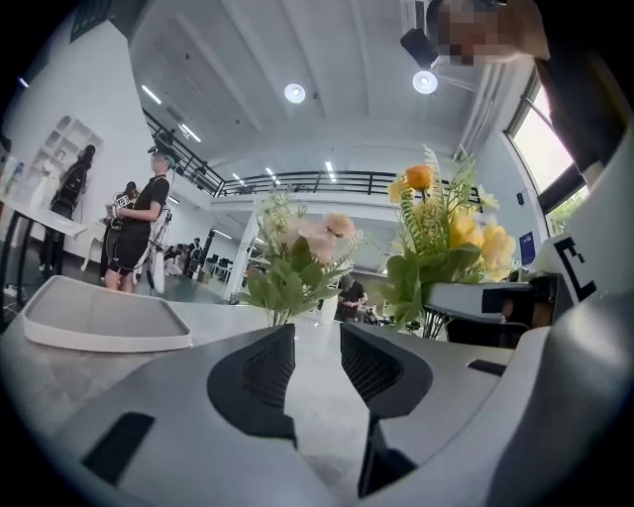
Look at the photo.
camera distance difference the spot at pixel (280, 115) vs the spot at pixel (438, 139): 1.2 m
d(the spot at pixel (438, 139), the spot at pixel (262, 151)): 5.5 m
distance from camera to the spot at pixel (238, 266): 3.0 m
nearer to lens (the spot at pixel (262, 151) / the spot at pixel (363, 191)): The spot at pixel (363, 191)
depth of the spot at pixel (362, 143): 3.4 m
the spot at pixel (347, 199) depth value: 2.7 m
